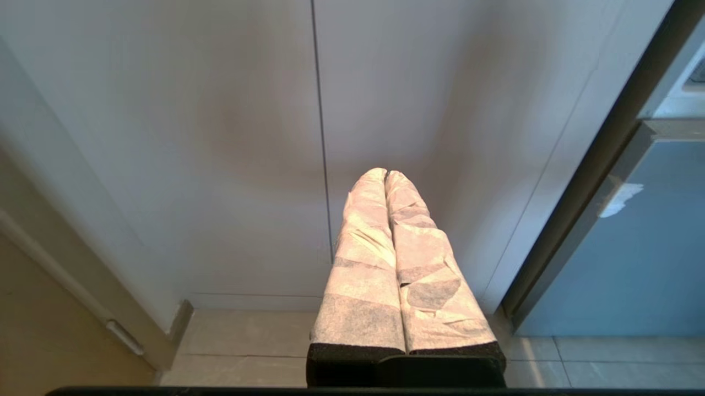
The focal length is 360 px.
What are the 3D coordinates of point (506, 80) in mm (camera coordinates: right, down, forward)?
(266, -201, 611)

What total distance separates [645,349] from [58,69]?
5.373ft

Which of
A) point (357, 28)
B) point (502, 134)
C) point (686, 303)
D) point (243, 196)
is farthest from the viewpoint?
point (686, 303)

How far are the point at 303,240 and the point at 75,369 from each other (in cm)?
53.4

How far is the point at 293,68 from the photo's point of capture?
0.600m

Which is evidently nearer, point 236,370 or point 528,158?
point 528,158

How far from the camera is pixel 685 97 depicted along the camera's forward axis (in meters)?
0.616

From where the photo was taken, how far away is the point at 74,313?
0.727m

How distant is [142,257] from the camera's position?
0.931 metres

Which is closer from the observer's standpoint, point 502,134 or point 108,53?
point 108,53

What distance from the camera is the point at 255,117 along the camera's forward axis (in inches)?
26.36

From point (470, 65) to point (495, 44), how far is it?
0.046 metres

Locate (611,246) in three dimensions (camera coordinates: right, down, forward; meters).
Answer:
(0.585, 0.106, 0.801)

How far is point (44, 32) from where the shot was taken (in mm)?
555

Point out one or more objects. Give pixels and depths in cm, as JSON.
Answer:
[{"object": "beige cabinets", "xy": [220, 137], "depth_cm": 70.0}]

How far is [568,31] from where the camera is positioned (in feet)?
1.808

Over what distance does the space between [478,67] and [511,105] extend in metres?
0.106

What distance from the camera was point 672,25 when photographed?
1.854ft
